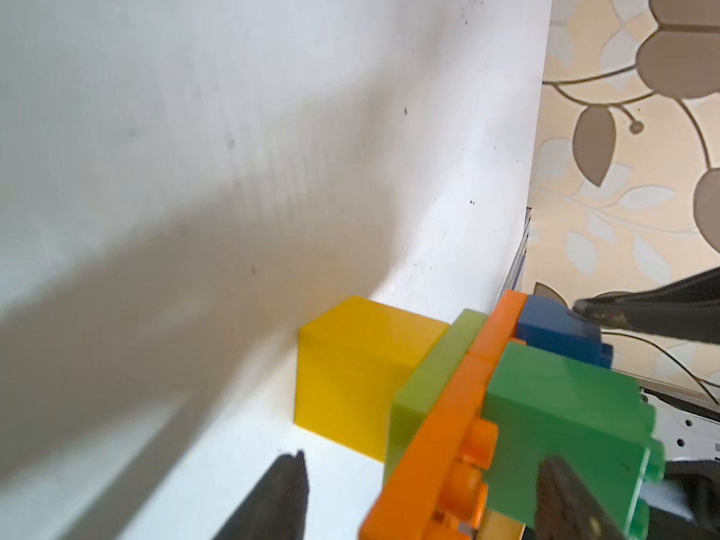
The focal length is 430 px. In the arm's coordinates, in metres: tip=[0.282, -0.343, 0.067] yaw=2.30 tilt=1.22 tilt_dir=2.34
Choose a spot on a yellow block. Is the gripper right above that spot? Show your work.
Yellow block: at (349, 365)
Going straight down, the gripper lands at: (246, 415)
Gap right in the image ≈ 0.022 m
Gap up in the image ≈ 0.003 m
Image right, in the arm's axes = (cos(yaw), sin(yaw)) = (cos(2.30), sin(2.30)) = (-0.666, 0.746)
Image up, in the arm's axes = (-sin(yaw), cos(yaw)) = (-0.746, -0.666)
Move = gap right · image right + gap up · image up = 0.022 · (-0.666, 0.746) + 0.003 · (-0.746, -0.666) = (-0.017, 0.014) m
New position = tip + move = (0.282, -0.343) + (-0.017, 0.014) = (0.265, -0.329) m
Distance to move = √((-0.017)² + 0.014²) = 0.022 m
Lined up (within 0.02 m)? 0.022 ≥ 0.02, so no
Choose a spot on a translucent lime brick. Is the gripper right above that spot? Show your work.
Translucent lime brick: at (434, 378)
Going straight down, the gripper lands at: (246, 415)
Gap right in the image ≈ 0.019 m
Gap up in the image ≈ 0.008 m
Image right, in the arm's axes = (cos(yaw), sin(yaw)) = (cos(2.30), sin(2.30)) = (-0.666, 0.746)
Image up, in the arm's axes = (-sin(yaw), cos(yaw)) = (-0.746, -0.666)
Move = gap right · image right + gap up · image up = 0.019 · (-0.666, 0.746) + 0.008 · (-0.746, -0.666) = (-0.019, 0.009) m
New position = tip + move = (0.282, -0.343) + (-0.019, 0.009) = (0.263, -0.334) m
Distance to move = √((-0.019)² + 0.009²) = 0.021 m
Lined up (within 0.02 m)? 0.021 ≥ 0.02, so no
